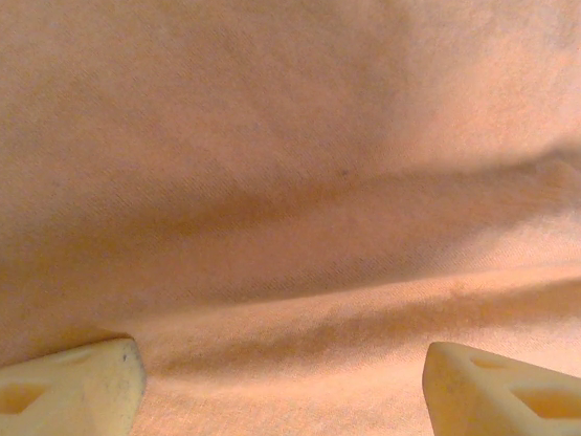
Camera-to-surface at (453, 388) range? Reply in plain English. The camera is 82 mm from the surface at (453, 388).
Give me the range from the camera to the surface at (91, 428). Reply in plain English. Its depth is about 75 mm.
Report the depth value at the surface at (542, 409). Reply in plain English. I'd say 76 mm.
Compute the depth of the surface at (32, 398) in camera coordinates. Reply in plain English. About 71 mm.
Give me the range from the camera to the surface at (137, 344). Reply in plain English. Roughly 88 mm from the viewpoint.
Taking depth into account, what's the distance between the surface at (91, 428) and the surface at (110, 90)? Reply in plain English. The distance is about 63 mm.
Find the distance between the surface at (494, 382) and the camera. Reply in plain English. Around 74 mm.
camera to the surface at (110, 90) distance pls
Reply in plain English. The camera is 76 mm from the surface at (110, 90).
